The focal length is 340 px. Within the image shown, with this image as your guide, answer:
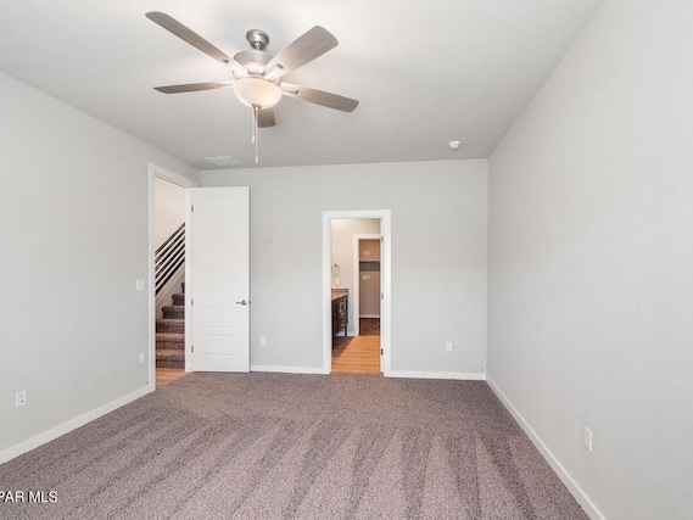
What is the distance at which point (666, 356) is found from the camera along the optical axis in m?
1.19

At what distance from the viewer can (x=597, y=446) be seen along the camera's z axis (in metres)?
1.64

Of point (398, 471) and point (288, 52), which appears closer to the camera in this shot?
point (288, 52)

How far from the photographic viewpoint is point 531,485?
1.97m

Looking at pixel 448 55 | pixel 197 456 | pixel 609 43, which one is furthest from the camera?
pixel 197 456

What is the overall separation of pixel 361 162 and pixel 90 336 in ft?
10.5

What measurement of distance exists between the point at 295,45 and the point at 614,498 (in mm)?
2492

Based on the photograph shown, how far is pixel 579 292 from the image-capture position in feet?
5.93

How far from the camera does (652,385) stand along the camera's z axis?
1268mm

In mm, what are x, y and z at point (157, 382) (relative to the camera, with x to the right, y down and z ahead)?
(-2138, 1398, 3973)

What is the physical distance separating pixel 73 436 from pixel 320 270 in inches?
105

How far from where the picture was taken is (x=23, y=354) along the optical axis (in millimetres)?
2464

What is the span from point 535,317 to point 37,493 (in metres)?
3.31

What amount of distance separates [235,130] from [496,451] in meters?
3.41

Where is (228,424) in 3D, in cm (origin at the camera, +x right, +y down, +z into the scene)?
(-97, 136, 287)

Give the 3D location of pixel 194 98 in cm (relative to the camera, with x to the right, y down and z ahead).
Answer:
(-114, -122, 261)

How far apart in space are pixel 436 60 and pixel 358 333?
209 inches

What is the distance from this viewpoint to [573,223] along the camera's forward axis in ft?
6.11

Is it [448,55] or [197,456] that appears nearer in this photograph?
[448,55]

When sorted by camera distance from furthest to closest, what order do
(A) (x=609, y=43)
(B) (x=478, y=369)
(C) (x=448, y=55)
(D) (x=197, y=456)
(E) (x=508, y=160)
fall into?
(B) (x=478, y=369)
(E) (x=508, y=160)
(D) (x=197, y=456)
(C) (x=448, y=55)
(A) (x=609, y=43)

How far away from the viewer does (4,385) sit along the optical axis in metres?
2.34

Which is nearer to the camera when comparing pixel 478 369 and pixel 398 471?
pixel 398 471

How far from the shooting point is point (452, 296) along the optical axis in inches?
158
